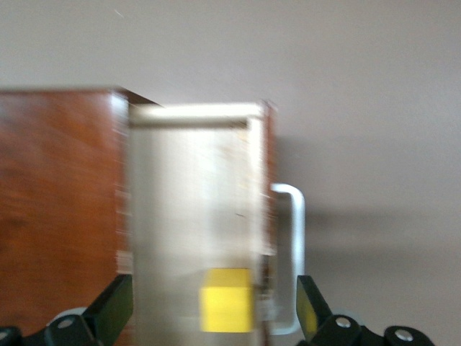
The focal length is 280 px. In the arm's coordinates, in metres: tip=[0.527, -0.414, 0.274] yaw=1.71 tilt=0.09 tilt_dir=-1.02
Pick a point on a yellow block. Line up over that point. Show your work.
Yellow block: at (226, 291)
Going straight down, the gripper lands at: (234, 214)
Error right in the image ≈ -0.006 m
Error up in the image ≈ -0.067 m
Image right, in the arm's axes = (cos(yaw), sin(yaw)) = (cos(1.71), sin(1.71)) = (-0.139, 0.990)
Image up, in the arm's axes = (-sin(yaw), cos(yaw)) = (-0.990, -0.139)
Move = error right × image right + error up × image up = -0.006 × (-0.139, 0.990) + (-0.067) × (-0.990, -0.139) = (0.067, 0.003) m
New position = tip + move = (0.527, -0.414) + (0.067, 0.003) = (0.594, -0.411) m
Distance to move = √(0.067² + 0.003²) = 0.067 m
Lined up to begin with (within 0.02 m)? 0.067 ≥ 0.02, so no
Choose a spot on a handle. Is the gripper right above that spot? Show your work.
Handle: at (297, 257)
Going straight down, the gripper lands at: (234, 214)
Error right in the image ≈ 0.089 m
Error up in the image ≈ -0.103 m
Image right, in the arm's axes = (cos(yaw), sin(yaw)) = (cos(1.71), sin(1.71)) = (-0.139, 0.990)
Image up, in the arm's axes = (-sin(yaw), cos(yaw)) = (-0.990, -0.139)
Move = error right × image right + error up × image up = 0.089 × (-0.139, 0.990) + (-0.103) × (-0.990, -0.139) = (0.090, 0.102) m
New position = tip + move = (0.527, -0.414) + (0.090, 0.102) = (0.617, -0.312) m
Distance to move = √(0.090² + 0.102²) = 0.136 m
Lined up (within 0.02 m)? 0.136 ≥ 0.02, so no
